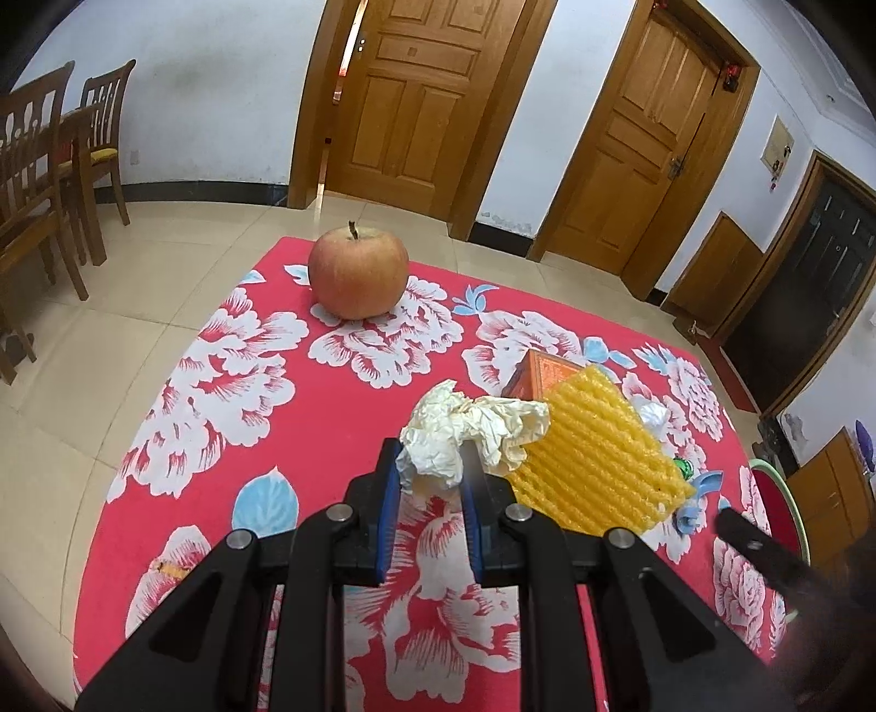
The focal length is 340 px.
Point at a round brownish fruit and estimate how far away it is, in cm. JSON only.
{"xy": [357, 268], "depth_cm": 19.7}
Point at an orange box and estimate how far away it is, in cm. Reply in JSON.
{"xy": [540, 369], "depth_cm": 18.3}
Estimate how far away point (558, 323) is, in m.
0.312
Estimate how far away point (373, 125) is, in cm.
149.5
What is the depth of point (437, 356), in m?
0.234
